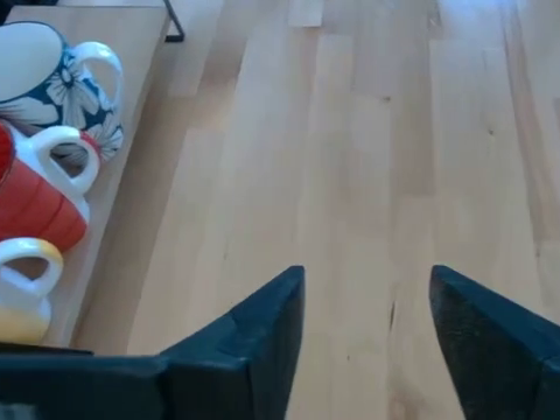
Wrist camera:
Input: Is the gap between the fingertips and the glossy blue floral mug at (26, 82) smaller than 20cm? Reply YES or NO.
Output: NO.
